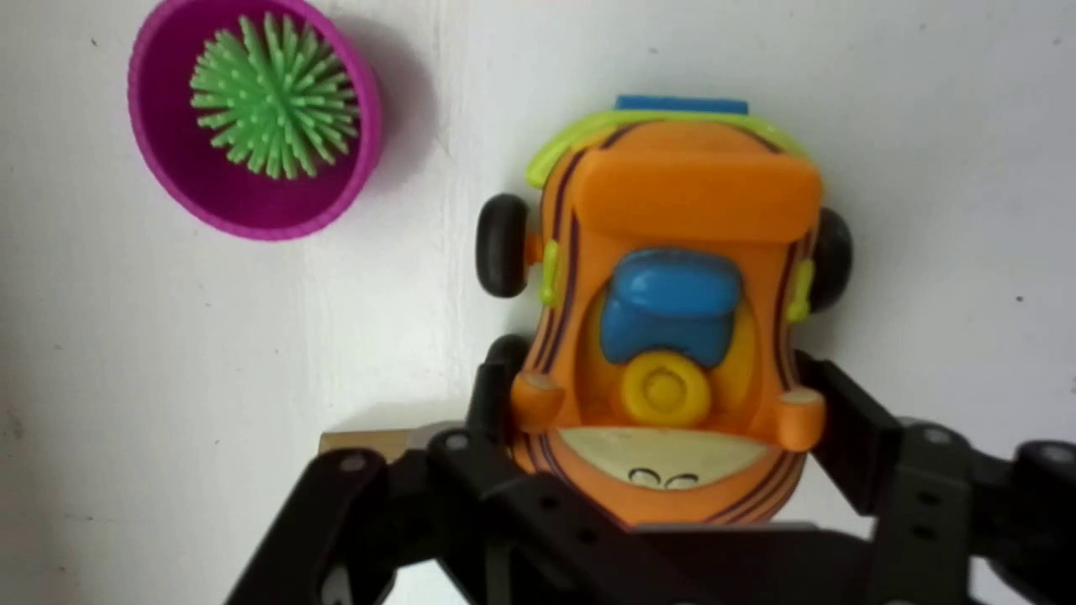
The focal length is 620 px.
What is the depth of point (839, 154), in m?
0.17
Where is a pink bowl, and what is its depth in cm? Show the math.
Location: (268, 229)
Edges: (131, 120), (381, 120)
Span in the image = 381 - 131 = 250 px
Real span ≈ 5.7 cm
Distance = focal length * real span / span in the image = 620 * 5.7 / 250 = 14.1 cm
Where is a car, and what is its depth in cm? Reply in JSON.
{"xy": [698, 197], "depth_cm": 12.1}
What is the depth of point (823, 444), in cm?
14.7
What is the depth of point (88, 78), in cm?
17.9
